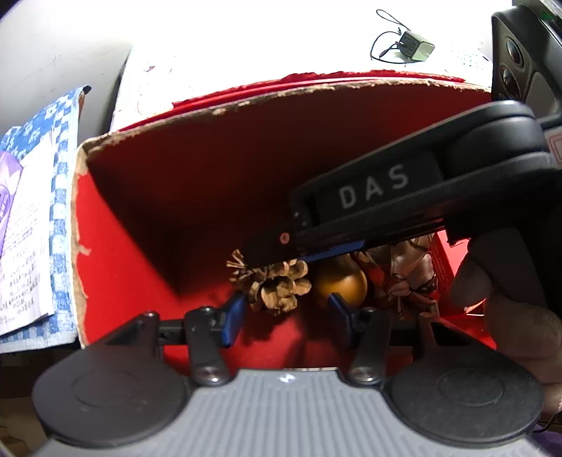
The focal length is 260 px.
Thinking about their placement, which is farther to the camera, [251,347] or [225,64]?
[225,64]

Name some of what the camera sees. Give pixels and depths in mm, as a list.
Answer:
- torn red cardboard box (116,281): 100 mm

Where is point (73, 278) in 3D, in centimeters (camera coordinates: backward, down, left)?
(-6.8, 1.5, 7.7)

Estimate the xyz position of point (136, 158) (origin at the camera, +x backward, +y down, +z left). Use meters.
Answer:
(-0.105, -0.036, 0.073)

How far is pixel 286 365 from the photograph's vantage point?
0.180 metres

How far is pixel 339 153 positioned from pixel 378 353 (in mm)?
132

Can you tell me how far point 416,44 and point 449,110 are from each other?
0.272 m

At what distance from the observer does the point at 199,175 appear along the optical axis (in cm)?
13.8

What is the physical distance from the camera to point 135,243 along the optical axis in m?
0.135

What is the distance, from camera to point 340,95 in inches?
4.57

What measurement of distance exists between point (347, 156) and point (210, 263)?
131 mm

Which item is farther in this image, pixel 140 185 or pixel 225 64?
pixel 225 64

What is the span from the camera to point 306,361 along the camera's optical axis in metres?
0.181

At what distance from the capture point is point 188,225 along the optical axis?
0.625ft

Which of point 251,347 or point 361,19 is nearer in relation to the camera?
point 251,347

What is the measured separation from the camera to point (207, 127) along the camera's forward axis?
0.353 ft

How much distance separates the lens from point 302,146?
0.482 ft

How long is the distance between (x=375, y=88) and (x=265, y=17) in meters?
0.405
